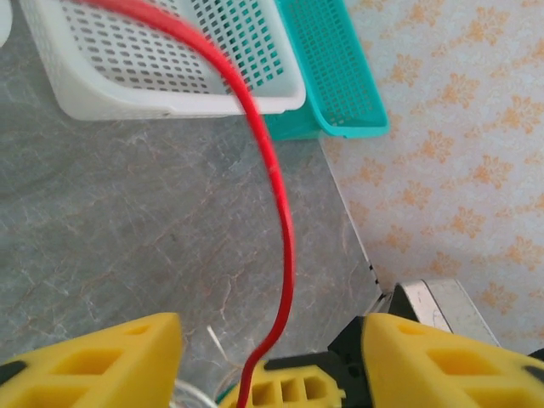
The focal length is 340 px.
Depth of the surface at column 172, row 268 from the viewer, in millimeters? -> 312mm.
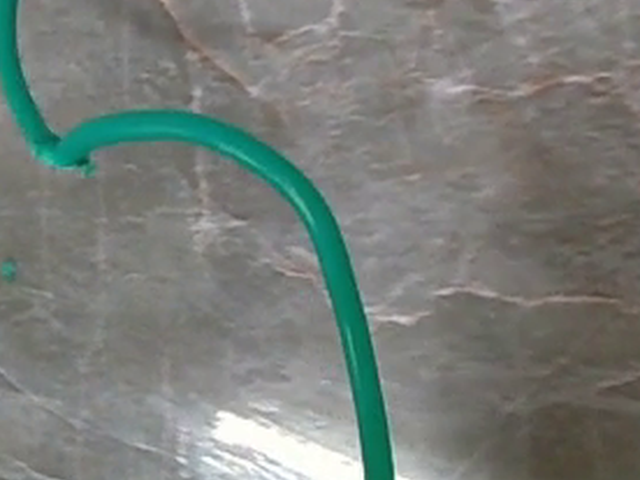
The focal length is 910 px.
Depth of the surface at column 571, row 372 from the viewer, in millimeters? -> 112mm.
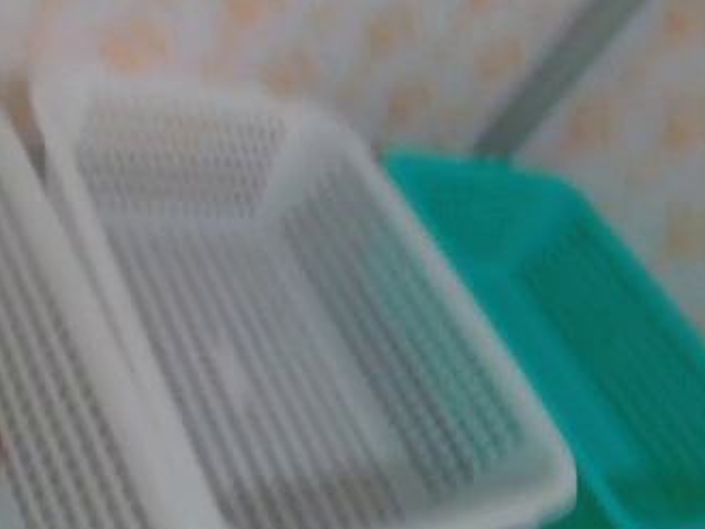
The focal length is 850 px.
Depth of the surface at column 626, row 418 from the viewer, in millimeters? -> 757mm.
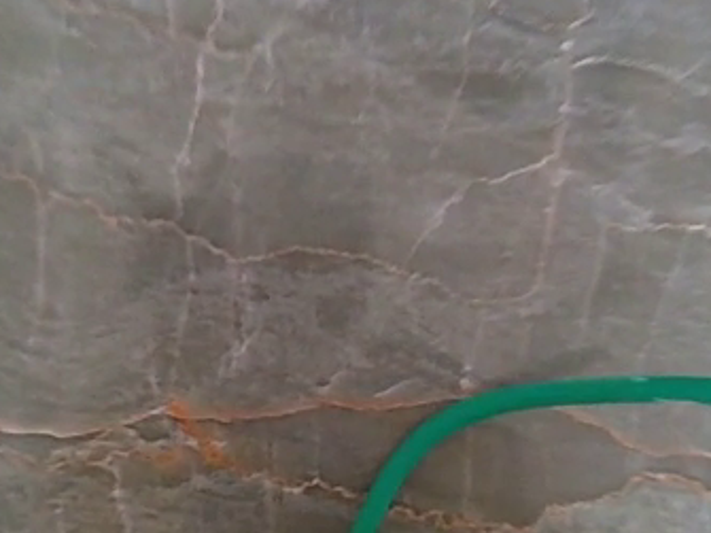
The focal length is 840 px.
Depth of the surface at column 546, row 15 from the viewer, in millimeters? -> 107mm.
